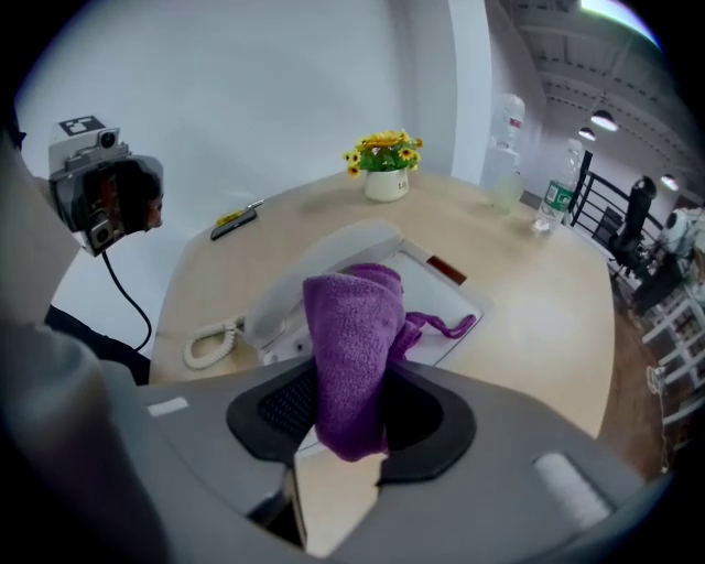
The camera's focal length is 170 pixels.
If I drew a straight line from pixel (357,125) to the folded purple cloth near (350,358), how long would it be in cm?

Around 93.7 centimeters

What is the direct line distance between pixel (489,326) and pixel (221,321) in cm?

Around 37.8 centimeters

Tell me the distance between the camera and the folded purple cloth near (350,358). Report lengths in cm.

Around 7.5 centimeters

